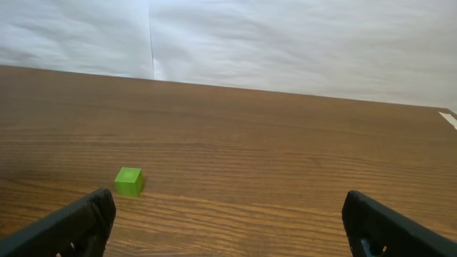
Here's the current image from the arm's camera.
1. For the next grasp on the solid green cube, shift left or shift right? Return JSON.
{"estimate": "left"}
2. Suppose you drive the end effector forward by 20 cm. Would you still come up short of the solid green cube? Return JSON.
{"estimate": false}
